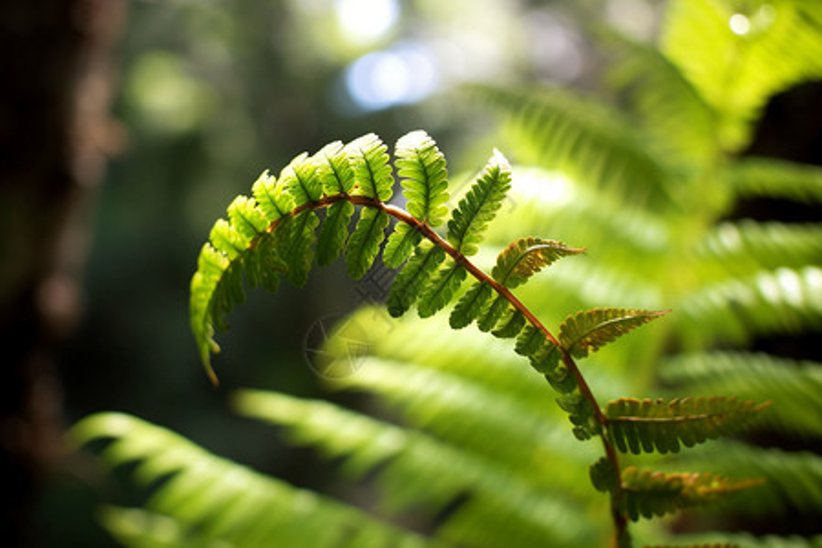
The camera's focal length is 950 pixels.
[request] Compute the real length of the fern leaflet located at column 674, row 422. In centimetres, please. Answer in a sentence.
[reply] It comes to about 4.2 centimetres.
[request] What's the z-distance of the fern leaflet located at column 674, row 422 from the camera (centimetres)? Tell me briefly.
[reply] Close to 24.6 centimetres.
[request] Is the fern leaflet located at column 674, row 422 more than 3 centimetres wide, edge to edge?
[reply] no
